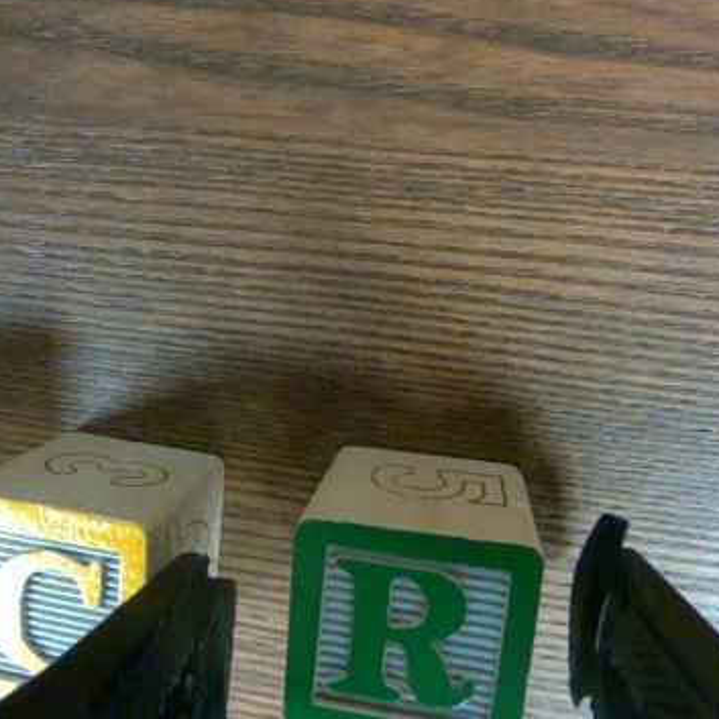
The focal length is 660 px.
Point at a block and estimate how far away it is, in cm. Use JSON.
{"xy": [418, 555], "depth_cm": 7.9}
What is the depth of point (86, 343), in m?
0.115
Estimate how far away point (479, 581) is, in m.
0.079
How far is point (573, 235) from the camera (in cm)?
10.1
